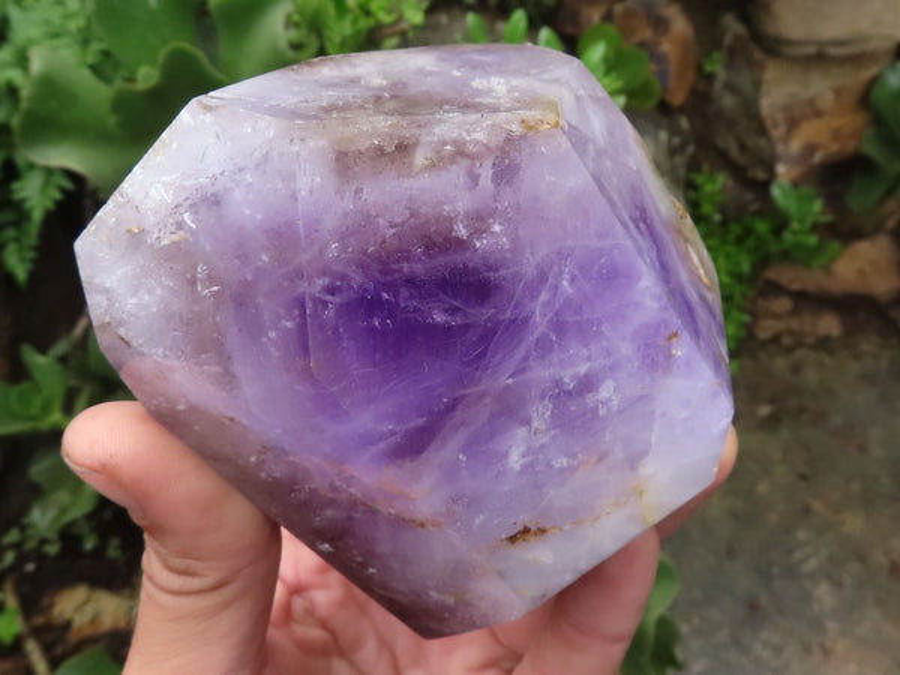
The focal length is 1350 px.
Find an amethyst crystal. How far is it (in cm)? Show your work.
Pixel: (423, 321)
Endpoints: (135, 168), (711, 470)
Apparent size = sqrt((711 - 135)**2 + (470 - 168)**2) = 650 px
Real size ~ 10.3 cm
Depth = focal length * real size / apparent size = 1350 * 10.3 / 650 = 21.4 cm
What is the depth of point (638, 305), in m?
0.215
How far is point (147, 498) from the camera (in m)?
0.214
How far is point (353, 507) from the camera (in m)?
0.219
